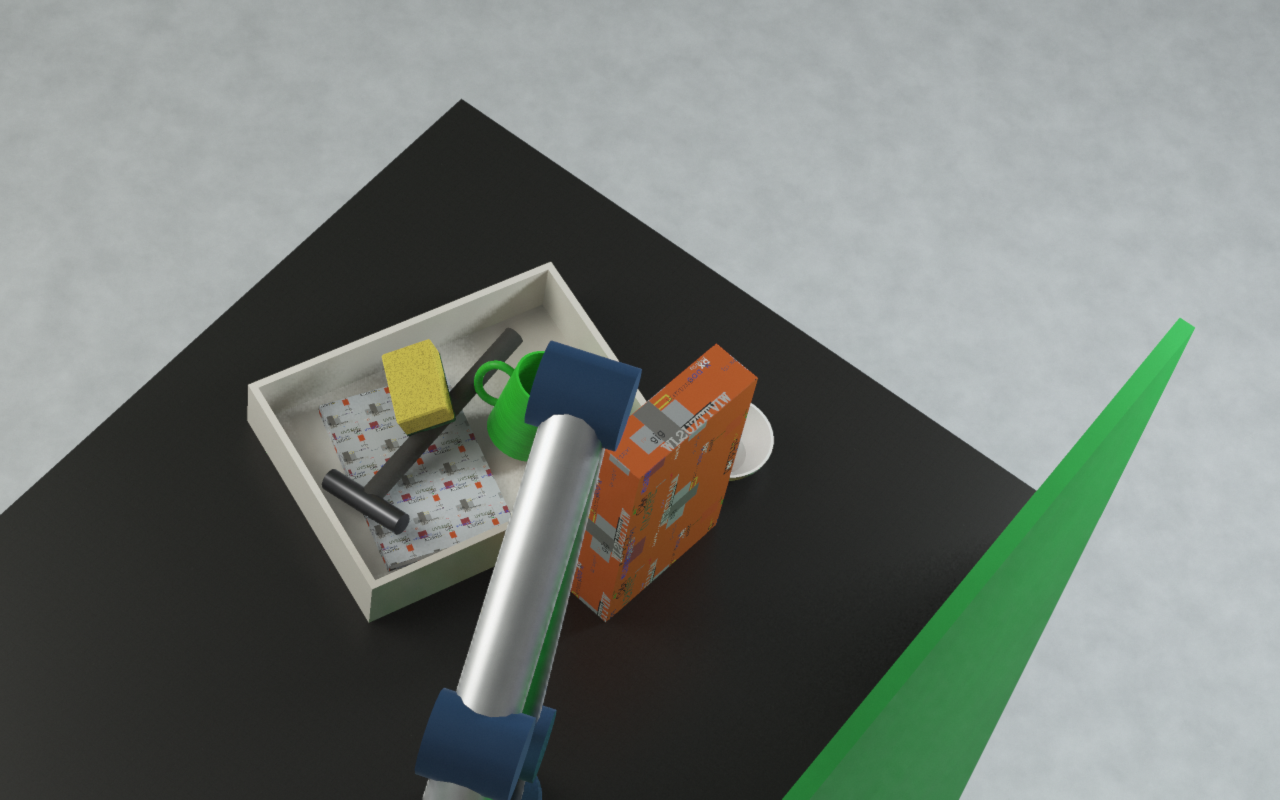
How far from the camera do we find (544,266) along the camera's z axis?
11.020ft

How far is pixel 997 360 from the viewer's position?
4.48 metres

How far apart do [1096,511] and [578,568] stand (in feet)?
2.00

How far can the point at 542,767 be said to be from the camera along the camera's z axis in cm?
307.7

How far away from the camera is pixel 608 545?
3071 millimetres

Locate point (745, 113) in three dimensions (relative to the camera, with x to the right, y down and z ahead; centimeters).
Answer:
(17.6, -47.7, 469.4)

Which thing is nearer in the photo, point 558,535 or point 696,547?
point 558,535

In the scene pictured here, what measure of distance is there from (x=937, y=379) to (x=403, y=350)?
1.42m

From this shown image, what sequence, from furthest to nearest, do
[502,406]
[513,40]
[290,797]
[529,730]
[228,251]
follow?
[513,40]
[228,251]
[502,406]
[290,797]
[529,730]

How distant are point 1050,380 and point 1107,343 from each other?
0.421 feet

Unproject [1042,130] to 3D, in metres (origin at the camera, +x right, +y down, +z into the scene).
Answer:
(0.678, -0.454, 4.754)

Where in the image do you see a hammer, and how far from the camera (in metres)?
(412, 449), 3.220 metres

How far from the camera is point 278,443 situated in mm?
3196

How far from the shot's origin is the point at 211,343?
3329 mm

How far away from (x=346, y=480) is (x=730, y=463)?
0.44 metres

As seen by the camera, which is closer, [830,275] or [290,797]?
[290,797]

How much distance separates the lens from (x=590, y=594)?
3172 mm

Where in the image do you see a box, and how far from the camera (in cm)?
(663, 481), 300.4 cm

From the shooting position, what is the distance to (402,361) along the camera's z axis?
322.9 cm
